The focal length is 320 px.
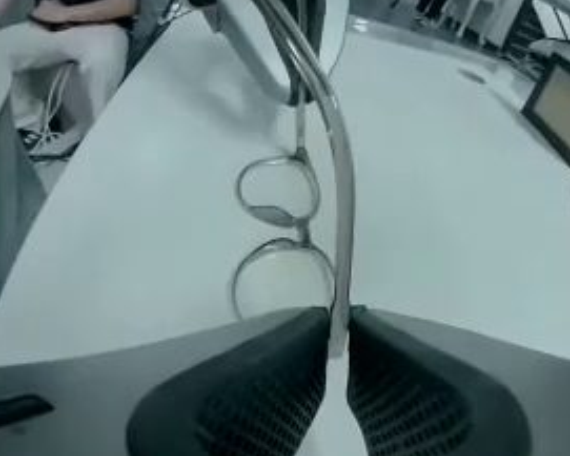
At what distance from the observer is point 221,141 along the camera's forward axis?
0.743 ft

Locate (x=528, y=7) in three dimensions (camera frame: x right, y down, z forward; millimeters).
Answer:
(2767, -2424, 2358)

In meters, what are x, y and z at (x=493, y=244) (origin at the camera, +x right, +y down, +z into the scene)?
(0.149, 0.019, 0.204)

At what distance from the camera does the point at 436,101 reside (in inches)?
13.65

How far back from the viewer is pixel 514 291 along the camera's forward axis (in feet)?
0.59

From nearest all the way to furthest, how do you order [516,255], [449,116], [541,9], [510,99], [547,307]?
[547,307]
[516,255]
[449,116]
[510,99]
[541,9]

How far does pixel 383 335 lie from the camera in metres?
0.10

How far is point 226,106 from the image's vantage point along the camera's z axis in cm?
25.7

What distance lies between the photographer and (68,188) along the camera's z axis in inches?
6.99

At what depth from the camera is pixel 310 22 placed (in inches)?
7.36

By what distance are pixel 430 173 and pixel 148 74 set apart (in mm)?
272

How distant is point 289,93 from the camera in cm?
17.6

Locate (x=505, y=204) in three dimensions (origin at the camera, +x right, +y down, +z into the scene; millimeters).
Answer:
(189, -12, 234)

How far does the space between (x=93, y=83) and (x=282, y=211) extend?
3.904 ft

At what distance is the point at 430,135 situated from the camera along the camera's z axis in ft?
0.94

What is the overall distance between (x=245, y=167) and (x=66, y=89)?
1.34m

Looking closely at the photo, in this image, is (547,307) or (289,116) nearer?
(547,307)

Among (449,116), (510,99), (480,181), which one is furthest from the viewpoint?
(510,99)

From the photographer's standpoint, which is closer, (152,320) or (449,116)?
(152,320)

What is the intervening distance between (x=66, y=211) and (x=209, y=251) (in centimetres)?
8.5

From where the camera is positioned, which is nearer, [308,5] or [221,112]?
[308,5]

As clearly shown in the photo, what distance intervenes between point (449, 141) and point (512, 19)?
3982 millimetres

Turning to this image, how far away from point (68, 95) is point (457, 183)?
1457 mm
